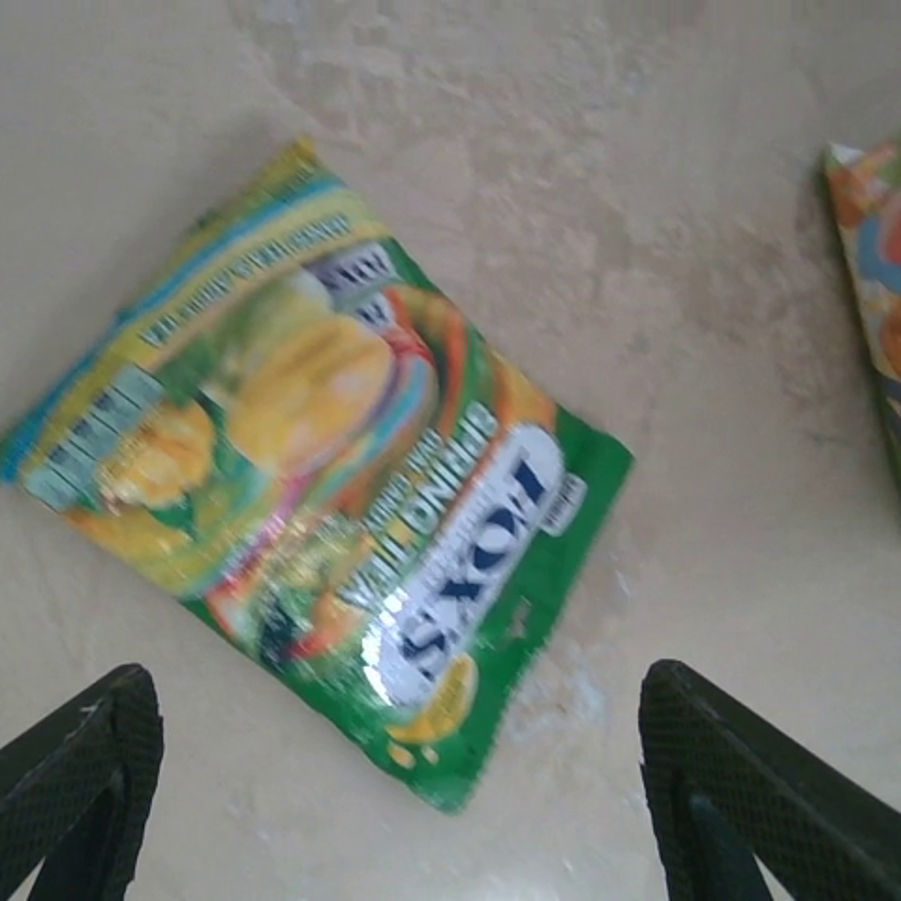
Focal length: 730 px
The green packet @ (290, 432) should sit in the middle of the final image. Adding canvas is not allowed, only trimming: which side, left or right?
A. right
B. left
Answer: A
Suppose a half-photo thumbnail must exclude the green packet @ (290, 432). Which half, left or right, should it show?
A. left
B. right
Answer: B
